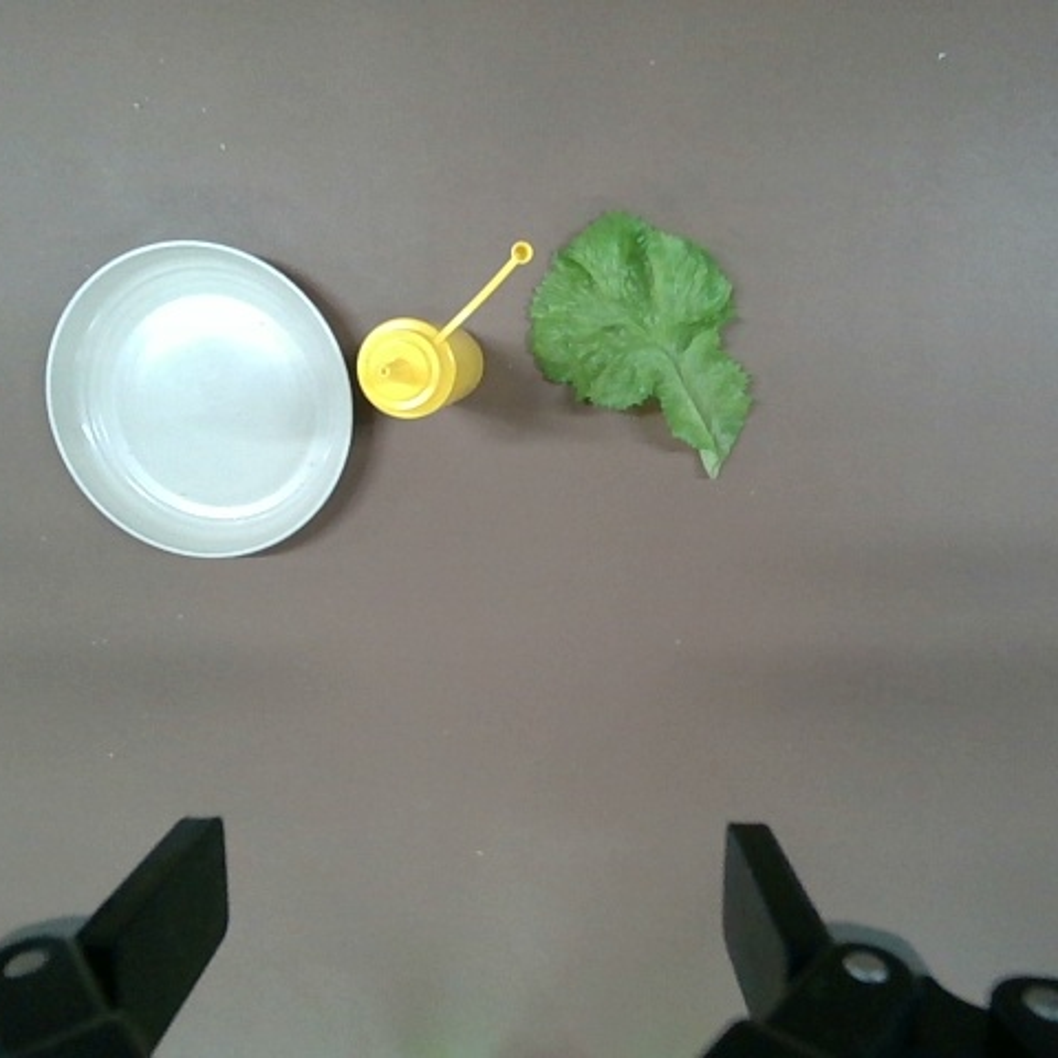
Input: In a frame centered on the lettuce leaf with image x pointing right, is the x coordinate of the yellow squeeze bottle at (417, 369) positive or negative?
Output: Negative.
Input: From the camera's view, which side of the lettuce leaf should you push, left or right, to slide it away from the yellow squeeze bottle at (417, 369)?
Output: Left.
